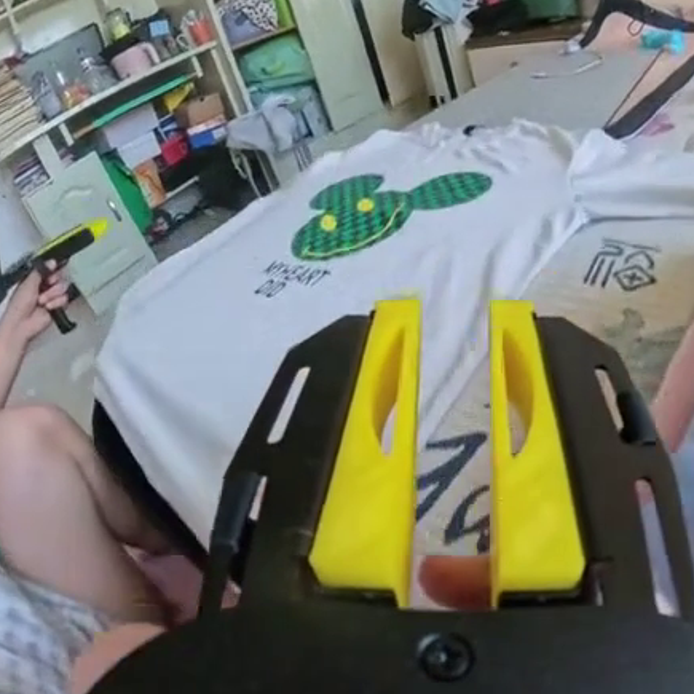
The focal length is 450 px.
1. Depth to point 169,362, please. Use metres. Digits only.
0.5
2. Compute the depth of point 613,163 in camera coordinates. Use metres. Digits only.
0.5
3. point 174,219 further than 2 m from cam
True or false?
True.
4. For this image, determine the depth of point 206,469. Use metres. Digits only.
0.4
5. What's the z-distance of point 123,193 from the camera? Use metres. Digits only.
2.2
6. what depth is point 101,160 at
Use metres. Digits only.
2.2
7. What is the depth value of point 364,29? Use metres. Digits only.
2.4
